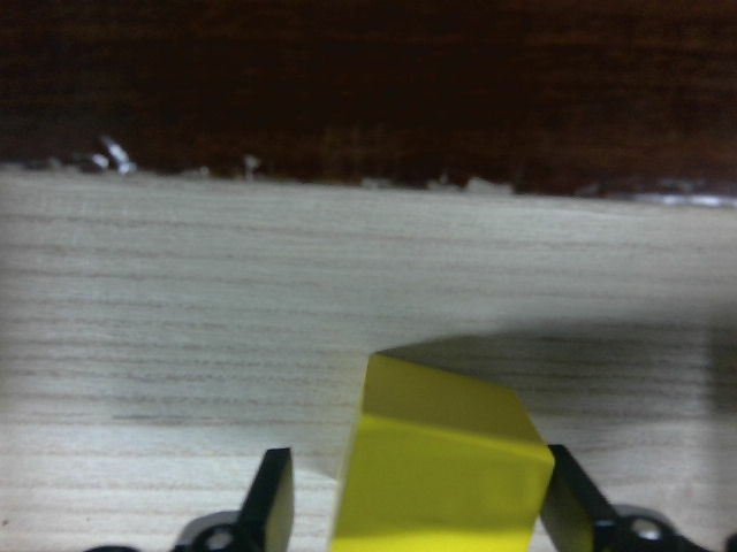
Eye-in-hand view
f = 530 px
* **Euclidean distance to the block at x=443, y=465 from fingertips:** 3.3 centimetres
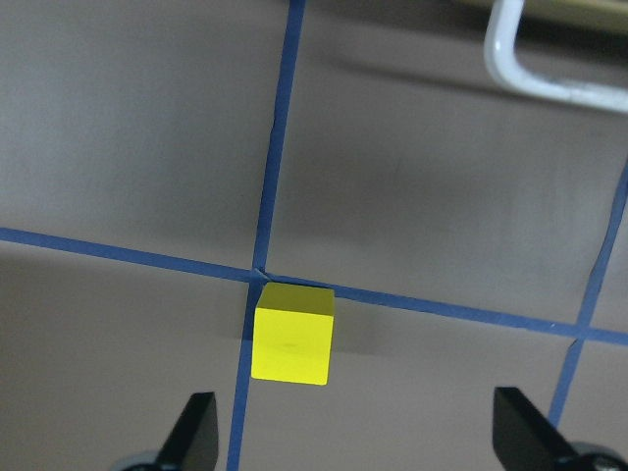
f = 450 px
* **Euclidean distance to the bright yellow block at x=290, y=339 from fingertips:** 13.7 centimetres
